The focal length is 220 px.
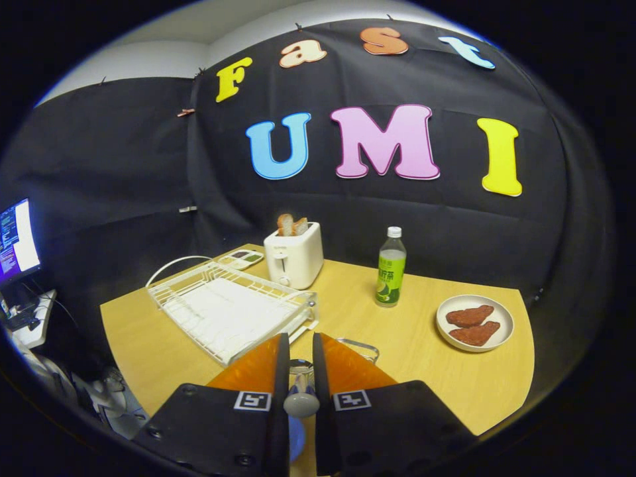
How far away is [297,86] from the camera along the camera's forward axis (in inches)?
26.02

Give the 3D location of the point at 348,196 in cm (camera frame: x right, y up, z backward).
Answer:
(10.8, 16.8, -73.8)

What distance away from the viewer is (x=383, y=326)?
422 mm

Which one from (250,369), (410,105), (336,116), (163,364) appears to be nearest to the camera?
(250,369)

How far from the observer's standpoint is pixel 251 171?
89.0 centimetres

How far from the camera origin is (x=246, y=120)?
0.814m

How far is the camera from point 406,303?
0.495m

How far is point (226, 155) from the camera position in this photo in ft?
3.034

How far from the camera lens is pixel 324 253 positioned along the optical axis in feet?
2.805

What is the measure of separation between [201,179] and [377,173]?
963 millimetres

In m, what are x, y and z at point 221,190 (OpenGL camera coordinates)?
(-0.493, 0.291, -1.020)

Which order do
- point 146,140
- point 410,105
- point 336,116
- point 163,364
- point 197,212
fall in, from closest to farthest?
point 163,364
point 410,105
point 336,116
point 146,140
point 197,212

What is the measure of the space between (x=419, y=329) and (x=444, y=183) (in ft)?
1.628

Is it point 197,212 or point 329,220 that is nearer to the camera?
point 329,220

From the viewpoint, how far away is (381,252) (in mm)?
468

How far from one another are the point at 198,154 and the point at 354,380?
1.338 metres

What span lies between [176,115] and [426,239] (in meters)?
1.520

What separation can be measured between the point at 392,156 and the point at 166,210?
1.141 m

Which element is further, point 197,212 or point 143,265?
point 197,212

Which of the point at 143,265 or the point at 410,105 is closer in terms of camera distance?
the point at 410,105

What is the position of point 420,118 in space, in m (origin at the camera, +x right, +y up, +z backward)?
(0.335, 0.445, -0.536)

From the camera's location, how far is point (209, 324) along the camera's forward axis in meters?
0.421

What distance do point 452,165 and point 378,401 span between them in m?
0.720
